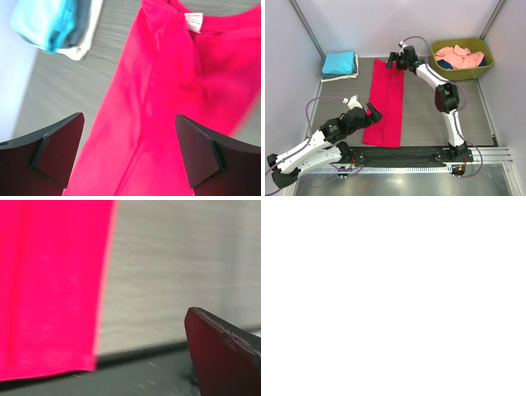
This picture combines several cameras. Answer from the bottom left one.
[request] To grab the hem near 36,372, do I steer left or right?
[reply] left
[request] How much approach distance remains between the fingertips and the hem near 36,372 in mm?
[reply] 50 mm
